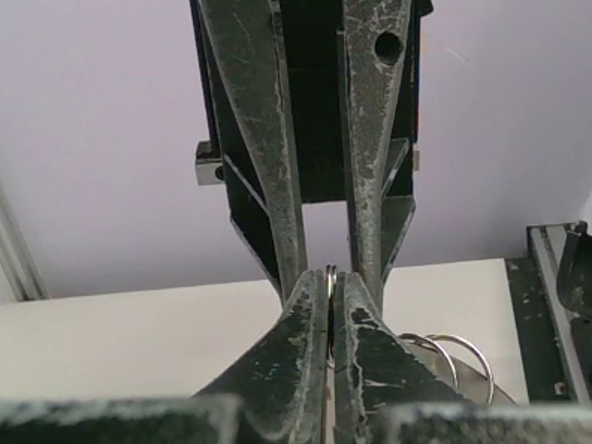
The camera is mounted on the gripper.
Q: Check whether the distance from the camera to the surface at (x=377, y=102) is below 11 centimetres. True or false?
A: false
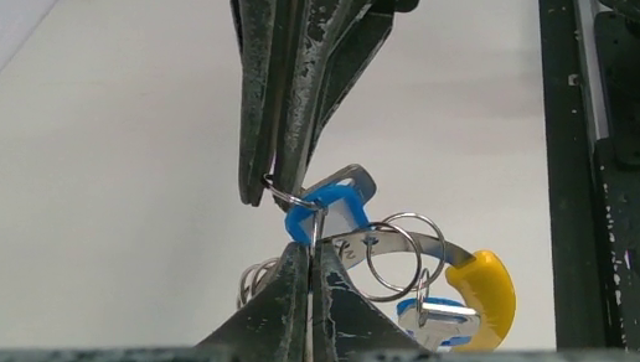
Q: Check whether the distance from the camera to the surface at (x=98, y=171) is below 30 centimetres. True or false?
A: false
